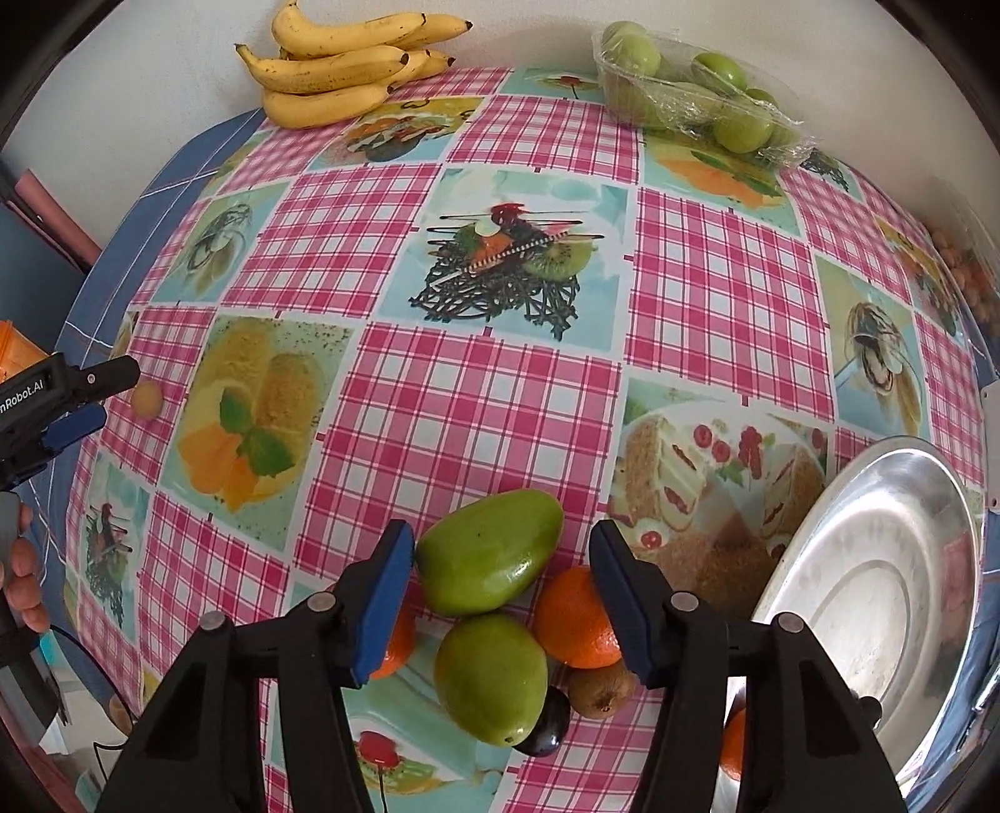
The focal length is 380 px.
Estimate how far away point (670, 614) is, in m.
0.070
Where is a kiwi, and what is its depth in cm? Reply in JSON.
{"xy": [599, 693], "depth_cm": 10.8}
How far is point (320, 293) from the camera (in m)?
0.189
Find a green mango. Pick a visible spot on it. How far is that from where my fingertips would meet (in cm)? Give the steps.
Where the fingertips would meet: pixel (501, 536), depth ≈ 12.9 cm
Green mango: pixel (480, 557), depth ≈ 11.5 cm
Ahead = object depth − fingertip depth = 11.5 − 12.9 = -1.4 cm
Right of the fingertips ≈ -0.7 cm
Down from the fingertips ≈ 0.3 cm
Total distance = √(ahead² + right² + down²) = √((-1.4)² + (-0.7)² + 0.3²) = 1.6 cm
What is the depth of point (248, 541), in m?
0.156
